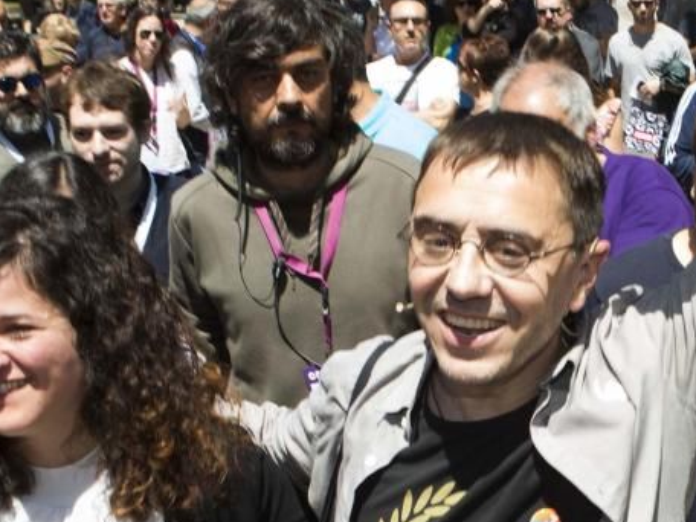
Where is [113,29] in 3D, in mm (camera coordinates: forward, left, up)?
(9461, 2029, 2003)

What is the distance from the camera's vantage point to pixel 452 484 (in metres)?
1.60

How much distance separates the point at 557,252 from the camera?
1553 millimetres

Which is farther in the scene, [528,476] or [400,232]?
[400,232]

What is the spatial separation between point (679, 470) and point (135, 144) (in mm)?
2464

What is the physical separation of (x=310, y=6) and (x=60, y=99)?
1315mm

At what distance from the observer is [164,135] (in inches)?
233

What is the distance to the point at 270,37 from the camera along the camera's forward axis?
8.96ft

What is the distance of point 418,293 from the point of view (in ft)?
5.21

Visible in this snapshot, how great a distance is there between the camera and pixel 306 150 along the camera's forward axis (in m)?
2.72

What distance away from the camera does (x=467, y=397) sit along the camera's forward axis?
1629 millimetres

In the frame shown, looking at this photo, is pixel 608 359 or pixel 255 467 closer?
pixel 608 359

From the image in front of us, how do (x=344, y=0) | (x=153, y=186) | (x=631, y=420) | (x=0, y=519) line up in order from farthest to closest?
(x=344, y=0), (x=153, y=186), (x=0, y=519), (x=631, y=420)

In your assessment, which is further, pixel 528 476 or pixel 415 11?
pixel 415 11

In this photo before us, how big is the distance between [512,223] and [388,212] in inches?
47.8

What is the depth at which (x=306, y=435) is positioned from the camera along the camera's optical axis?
2.03 metres

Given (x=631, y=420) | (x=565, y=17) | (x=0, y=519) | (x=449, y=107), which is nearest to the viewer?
(x=631, y=420)

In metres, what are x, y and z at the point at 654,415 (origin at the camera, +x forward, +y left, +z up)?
(1.45, -0.40, -0.20)

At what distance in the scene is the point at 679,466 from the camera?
1.50 meters

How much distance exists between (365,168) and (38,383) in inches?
44.5

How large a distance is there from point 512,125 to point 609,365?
1.22 ft

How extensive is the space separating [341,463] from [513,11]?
9349mm

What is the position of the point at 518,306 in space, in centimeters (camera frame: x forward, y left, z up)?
(153, -24, -6)
